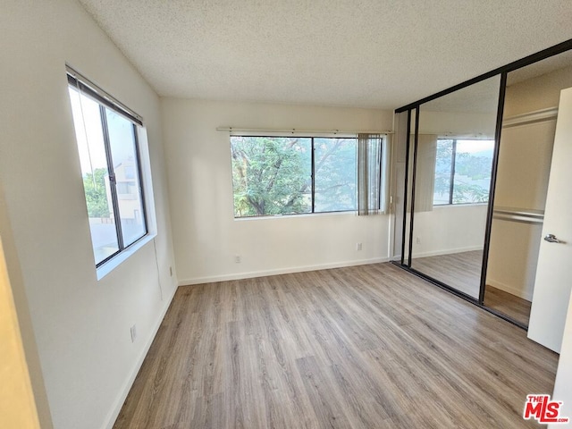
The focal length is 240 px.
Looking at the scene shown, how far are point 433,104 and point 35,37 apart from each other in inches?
150

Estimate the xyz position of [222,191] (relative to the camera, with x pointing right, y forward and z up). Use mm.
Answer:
(-857, 3273, 310)

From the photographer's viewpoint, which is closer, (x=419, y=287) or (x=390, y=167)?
(x=419, y=287)

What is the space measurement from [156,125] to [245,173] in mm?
1182

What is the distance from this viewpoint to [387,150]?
148 inches

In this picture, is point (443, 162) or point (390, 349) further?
point (443, 162)

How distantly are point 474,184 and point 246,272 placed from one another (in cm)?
314

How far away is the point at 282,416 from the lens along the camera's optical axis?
145 centimetres

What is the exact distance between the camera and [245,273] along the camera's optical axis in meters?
3.49

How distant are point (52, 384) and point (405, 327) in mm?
2482

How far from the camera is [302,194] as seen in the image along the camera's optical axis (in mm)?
3619

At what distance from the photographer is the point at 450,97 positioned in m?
2.99

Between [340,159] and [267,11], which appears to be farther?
[340,159]

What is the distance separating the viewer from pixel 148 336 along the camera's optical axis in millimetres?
2096

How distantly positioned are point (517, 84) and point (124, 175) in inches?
163

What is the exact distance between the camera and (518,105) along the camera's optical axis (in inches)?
106

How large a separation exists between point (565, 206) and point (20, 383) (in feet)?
10.1

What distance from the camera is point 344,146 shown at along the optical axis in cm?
367

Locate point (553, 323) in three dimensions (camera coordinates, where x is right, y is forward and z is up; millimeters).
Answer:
(2159, 1941, -883)

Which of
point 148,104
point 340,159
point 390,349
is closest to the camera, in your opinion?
point 390,349

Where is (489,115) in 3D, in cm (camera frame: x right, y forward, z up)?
(219, 260, 107)

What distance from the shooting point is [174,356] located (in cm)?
197

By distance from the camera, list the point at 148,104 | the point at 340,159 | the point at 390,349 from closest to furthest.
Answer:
1. the point at 390,349
2. the point at 148,104
3. the point at 340,159
